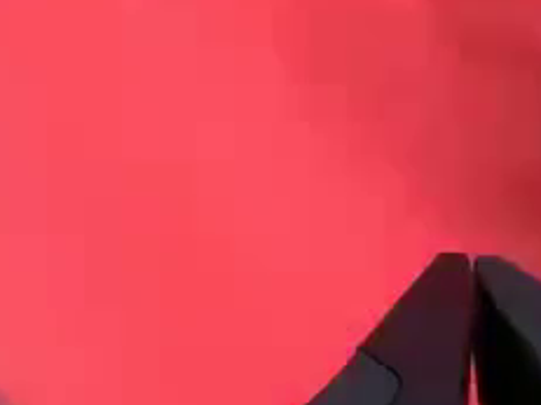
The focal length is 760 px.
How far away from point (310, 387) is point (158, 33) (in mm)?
87

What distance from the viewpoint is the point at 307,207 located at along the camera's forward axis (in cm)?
15.7

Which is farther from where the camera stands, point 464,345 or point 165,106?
point 165,106

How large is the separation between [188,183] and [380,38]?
5.4cm

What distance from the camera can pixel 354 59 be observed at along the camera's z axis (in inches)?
6.03

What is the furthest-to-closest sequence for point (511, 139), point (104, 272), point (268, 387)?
point (104, 272)
point (268, 387)
point (511, 139)

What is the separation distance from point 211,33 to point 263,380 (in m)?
0.075

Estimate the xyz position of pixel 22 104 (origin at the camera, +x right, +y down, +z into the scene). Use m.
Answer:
(-0.060, -0.025, 0.203)

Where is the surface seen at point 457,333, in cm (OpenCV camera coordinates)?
(1.9, 1.4, 7.7)

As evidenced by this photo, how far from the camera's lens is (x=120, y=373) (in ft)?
0.591

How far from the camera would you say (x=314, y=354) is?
154 mm

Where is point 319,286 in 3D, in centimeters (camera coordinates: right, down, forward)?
(1.0, 1.7, 15.4)

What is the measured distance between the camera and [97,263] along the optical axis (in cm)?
18.6

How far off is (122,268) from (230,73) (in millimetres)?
50

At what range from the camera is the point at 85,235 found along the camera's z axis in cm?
18.9

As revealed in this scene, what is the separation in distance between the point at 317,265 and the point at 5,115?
9.7cm

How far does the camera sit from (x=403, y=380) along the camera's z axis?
0.068 metres

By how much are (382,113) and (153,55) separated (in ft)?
0.198

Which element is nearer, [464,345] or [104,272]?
[464,345]

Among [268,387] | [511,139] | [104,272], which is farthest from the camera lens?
[104,272]

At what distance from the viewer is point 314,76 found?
15.8 cm

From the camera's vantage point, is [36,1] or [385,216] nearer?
[385,216]

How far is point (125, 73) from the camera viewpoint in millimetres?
186
